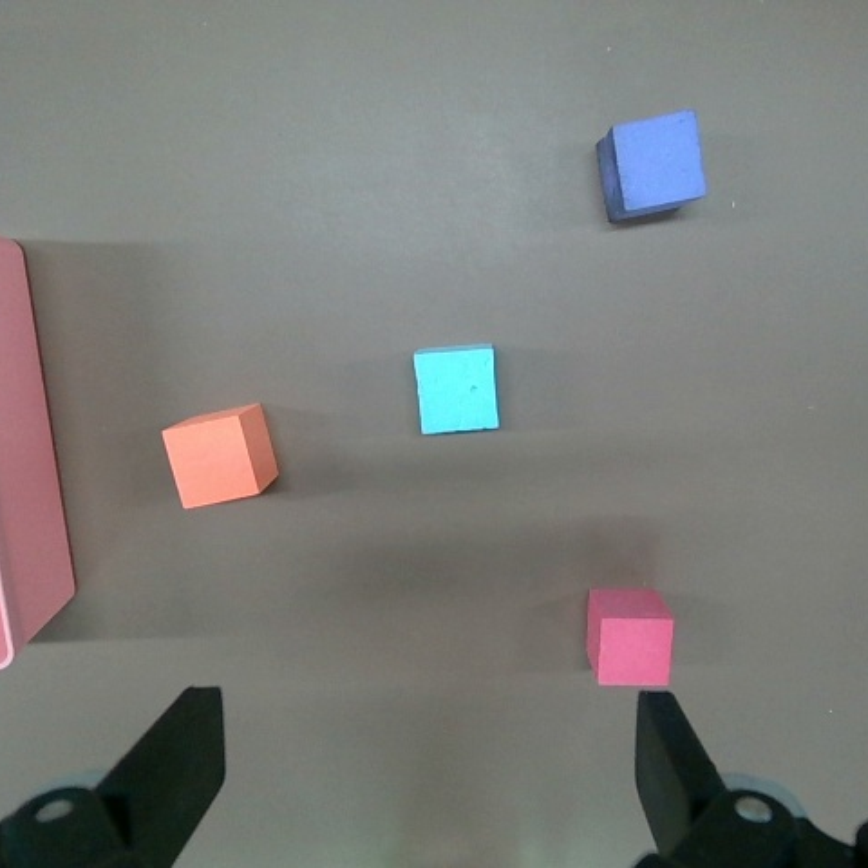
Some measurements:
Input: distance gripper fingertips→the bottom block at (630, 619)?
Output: 420 mm
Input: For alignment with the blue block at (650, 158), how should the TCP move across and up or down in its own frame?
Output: right: 129 mm / up: 230 mm
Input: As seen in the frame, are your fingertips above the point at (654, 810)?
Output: yes
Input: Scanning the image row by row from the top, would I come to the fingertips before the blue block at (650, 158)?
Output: no
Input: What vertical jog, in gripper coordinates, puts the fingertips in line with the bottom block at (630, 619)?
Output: down: 113 mm
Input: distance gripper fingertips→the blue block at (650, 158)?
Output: 430 mm
